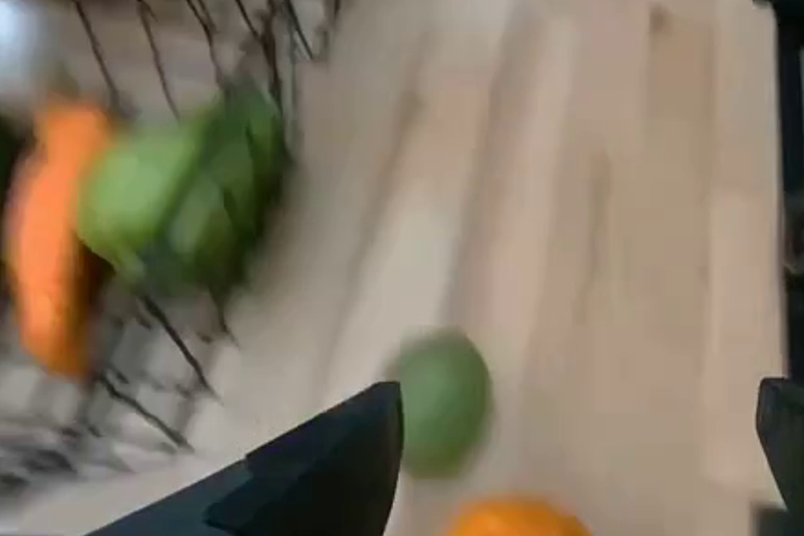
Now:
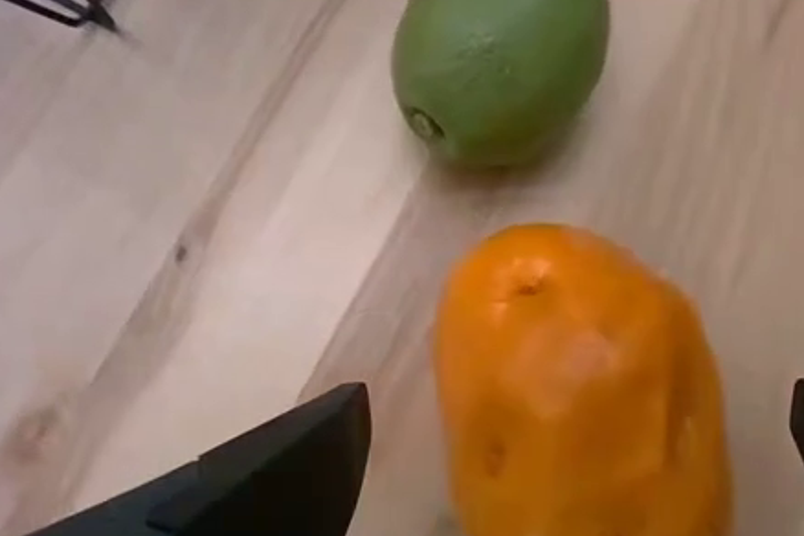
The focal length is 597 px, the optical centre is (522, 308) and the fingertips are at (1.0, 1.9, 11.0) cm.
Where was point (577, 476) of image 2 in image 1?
out of view
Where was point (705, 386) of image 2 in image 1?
out of view
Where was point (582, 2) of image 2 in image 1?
[463, 372]
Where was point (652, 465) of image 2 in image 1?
out of view
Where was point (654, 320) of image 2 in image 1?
out of view
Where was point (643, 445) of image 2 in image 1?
out of view
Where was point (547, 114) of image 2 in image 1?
[465, 430]
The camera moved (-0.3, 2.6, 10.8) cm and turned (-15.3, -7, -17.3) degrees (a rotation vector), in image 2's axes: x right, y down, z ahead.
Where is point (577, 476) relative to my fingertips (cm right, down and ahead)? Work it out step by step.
Match in image 1: out of view, so can't triangulate
Estimated depth ≈ 10.3 cm
Right of the camera = (x - centre x) * depth / focal length = (577 - 522) * 10.3 / 597 = 0.9 cm
Down from the camera = (y - centre y) * depth / focal length = (476 - 308) * 10.3 / 597 = 2.9 cm
From the fingertips = (right, down, depth) - fingertips = (0.9, 2.9, 10.3) - (1.0, 1.9, 11.0) = (-0.1, 1.0, -0.7) cm
Would closing now pinch that exact spot? yes
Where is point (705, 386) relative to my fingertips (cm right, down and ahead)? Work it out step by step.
Match in image 1: out of view, so can't triangulate
Estimated depth ≈ 11.7 cm
Right of the camera = (x - centre x) * depth / focal length = (705 - 522) * 11.7 / 597 = 3.6 cm
Down from the camera = (y - centre y) * depth / focal length = (386 - 308) * 11.7 / 597 = 1.5 cm
From the fingertips = (right, down, depth) - fingertips = (3.6, 1.5, 11.7) - (1.0, 1.9, 11.0) = (2.6, -0.4, 0.7) cm
Would closing now pinch that exact spot? maybe
